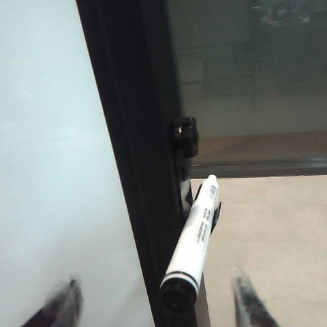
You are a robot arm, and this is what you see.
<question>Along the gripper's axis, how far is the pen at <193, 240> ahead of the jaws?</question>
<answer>Close to 4.6 cm.</answer>
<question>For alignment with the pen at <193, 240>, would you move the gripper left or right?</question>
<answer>The pen at <193, 240>? right.</answer>
